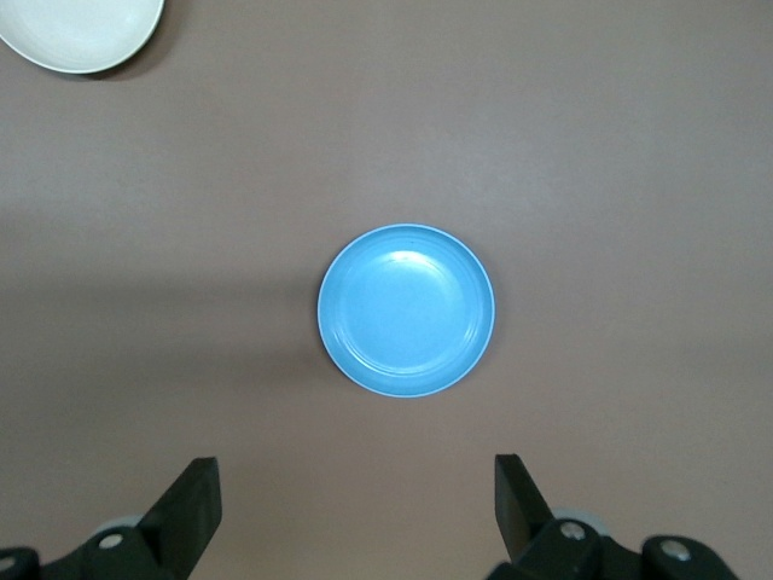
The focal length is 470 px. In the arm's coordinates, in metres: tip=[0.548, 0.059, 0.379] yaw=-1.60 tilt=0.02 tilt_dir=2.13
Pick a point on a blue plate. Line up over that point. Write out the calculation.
Blue plate: pixel (406, 295)
Going straight down, the gripper lands at: (382, 302)
Error right in the picture ~ 0.027 m
Error up in the picture ~ 0.008 m
Picture right, in the arm's axes = (cos(yaw), sin(yaw)) = (cos(-1.60), sin(-1.60)) = (-0.029, -1.000)
Picture up, in the arm's axes = (-sin(yaw), cos(yaw)) = (1.000, -0.029)
Move = error right * picture right + error up * picture up = 0.027 * (-0.029, -1.000) + 0.008 * (1.000, -0.029) = (0.007, -0.027) m
New position = tip + move = (0.548, 0.059) + (0.007, -0.027) = (0.555, 0.032) m
Length of the move = sqrt(0.007**2 + (-0.027)**2) = 0.028 m
Lined up already (within 0.02 m)? 0.028 >= 0.02, so no
